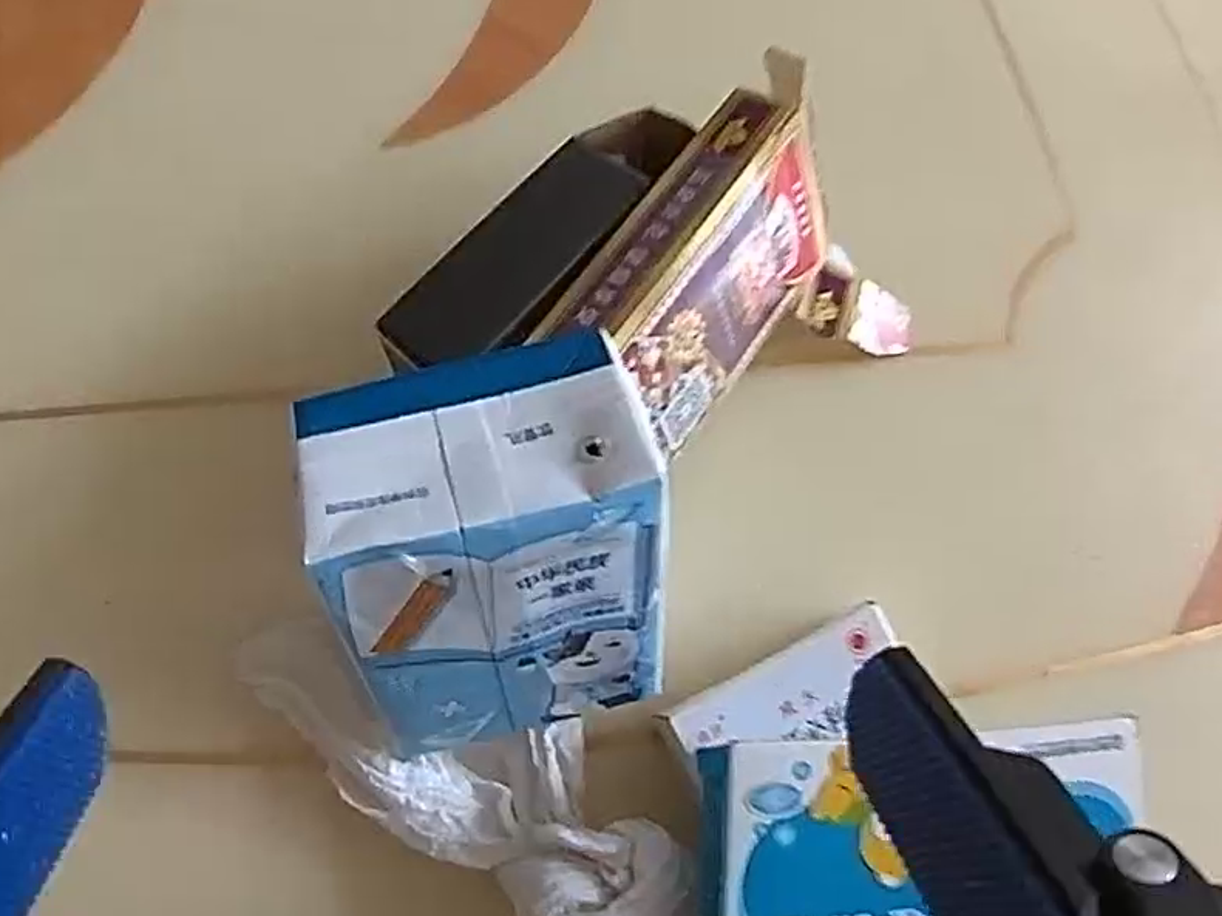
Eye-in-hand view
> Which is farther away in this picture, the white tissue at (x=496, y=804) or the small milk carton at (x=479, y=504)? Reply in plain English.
Given the white tissue at (x=496, y=804) and the small milk carton at (x=479, y=504), the farther one from the lens is the white tissue.
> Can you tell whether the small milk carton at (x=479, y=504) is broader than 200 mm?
no
